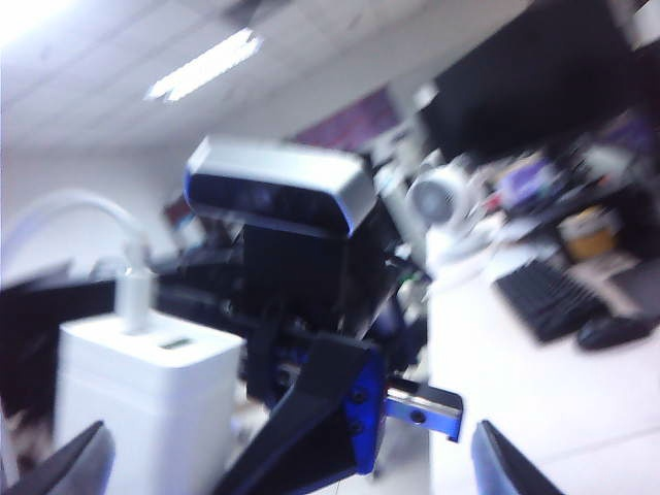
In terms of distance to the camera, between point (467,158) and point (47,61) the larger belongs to point (47,61).
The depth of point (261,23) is 14.6 feet.
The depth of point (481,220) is 5.6 feet.
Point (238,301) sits 0.8 feet from the camera.
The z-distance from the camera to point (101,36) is 11.7 feet.
